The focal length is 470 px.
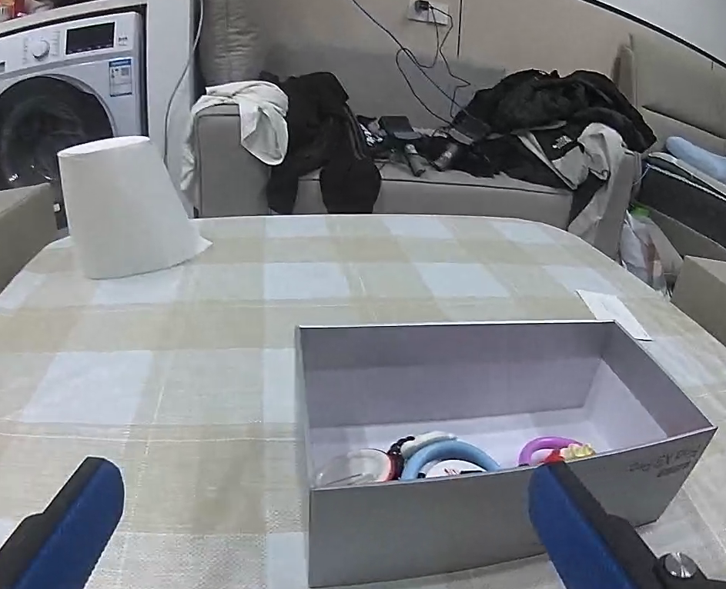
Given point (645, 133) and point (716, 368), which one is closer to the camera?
point (716, 368)

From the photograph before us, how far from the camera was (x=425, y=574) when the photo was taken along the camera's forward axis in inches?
6.56

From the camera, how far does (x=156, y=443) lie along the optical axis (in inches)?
8.70

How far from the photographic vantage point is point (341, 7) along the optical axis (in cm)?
160.1

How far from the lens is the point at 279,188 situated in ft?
3.744

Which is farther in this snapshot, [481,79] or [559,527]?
[481,79]

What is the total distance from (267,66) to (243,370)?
154.8 cm

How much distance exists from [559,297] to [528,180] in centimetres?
107.5

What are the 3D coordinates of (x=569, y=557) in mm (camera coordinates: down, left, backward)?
(54, -45, -82)

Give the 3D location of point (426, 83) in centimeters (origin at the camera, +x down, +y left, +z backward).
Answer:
(-78.2, -24.3, -162.6)

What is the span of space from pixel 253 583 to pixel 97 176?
13.56 inches

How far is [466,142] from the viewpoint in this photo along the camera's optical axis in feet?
4.321

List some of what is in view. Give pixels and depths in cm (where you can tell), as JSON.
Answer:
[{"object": "grey open box", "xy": [485, 528], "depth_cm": 15.7}, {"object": "blue ring", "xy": [439, 455]}, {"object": "white upturned tub", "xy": [123, 208], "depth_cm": 37.5}, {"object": "round badge", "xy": [354, 468], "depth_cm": 20.7}]

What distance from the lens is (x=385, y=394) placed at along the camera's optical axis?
0.240 m

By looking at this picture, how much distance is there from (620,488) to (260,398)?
195 millimetres

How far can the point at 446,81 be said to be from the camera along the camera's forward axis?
1.674 metres

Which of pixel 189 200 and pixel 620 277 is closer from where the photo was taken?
pixel 620 277

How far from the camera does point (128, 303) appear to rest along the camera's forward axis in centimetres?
35.3
